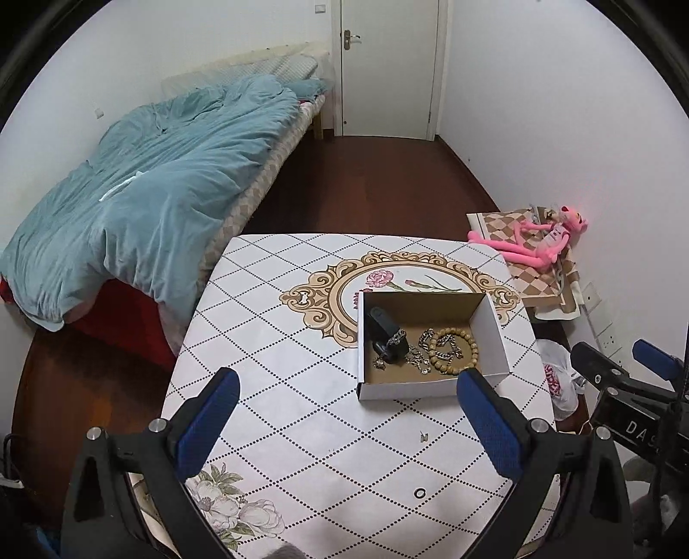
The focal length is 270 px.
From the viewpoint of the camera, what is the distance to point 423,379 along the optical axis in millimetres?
326

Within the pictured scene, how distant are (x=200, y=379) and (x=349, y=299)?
257mm

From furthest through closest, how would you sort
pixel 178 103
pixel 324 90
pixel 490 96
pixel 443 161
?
pixel 443 161 → pixel 324 90 → pixel 178 103 → pixel 490 96

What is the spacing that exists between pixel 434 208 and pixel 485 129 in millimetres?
664

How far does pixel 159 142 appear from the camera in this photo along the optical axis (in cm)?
85.1

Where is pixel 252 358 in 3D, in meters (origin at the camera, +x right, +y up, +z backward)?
(-0.132, -0.093, -0.346)

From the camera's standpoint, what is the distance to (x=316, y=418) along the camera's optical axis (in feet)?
0.974

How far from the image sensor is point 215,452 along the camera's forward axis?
0.848ft

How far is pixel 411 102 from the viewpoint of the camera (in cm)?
184.1

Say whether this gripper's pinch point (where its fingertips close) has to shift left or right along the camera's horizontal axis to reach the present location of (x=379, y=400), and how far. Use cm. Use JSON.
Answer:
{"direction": "right", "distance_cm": 4.1}

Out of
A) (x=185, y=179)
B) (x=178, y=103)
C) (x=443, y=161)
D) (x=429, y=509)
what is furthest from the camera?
(x=443, y=161)

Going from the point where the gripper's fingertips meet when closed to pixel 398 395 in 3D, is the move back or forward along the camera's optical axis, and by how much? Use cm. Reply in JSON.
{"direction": "forward", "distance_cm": 16.4}

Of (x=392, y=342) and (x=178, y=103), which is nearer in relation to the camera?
(x=392, y=342)

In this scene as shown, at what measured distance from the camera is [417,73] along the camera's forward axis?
160.5 centimetres

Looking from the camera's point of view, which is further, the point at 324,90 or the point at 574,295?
the point at 324,90

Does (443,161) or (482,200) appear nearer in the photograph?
(482,200)

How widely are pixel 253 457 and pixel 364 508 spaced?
0.474 feet

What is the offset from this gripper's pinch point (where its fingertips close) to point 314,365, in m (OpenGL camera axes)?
(-0.043, -0.063, -0.212)

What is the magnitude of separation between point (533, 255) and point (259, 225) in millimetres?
1235

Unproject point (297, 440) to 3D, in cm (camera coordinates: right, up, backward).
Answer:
(-5.9, -17.8, -27.9)

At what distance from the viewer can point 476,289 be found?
0.423 meters

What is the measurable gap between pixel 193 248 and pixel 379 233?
37.22 inches

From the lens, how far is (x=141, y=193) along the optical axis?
1.159 ft

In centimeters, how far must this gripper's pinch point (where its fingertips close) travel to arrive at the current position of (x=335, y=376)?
21.6

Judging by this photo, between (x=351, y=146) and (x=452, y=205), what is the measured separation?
1070 mm

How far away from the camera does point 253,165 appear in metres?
0.625

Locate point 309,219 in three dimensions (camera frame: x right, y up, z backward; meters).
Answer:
(-0.186, 0.371, -1.292)
